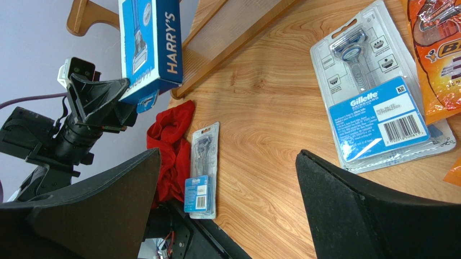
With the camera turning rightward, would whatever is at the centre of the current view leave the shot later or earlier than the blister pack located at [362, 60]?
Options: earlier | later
earlier
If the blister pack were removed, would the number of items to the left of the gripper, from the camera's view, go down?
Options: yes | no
no
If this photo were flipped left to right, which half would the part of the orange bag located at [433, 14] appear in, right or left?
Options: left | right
left
